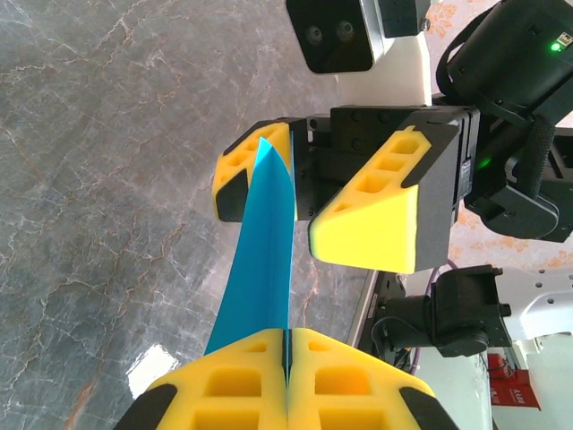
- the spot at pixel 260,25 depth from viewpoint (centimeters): 41
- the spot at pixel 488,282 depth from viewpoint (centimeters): 38
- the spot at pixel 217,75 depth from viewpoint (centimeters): 33
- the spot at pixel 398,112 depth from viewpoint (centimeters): 16
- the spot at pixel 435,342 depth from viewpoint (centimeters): 39
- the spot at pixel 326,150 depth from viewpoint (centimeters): 20
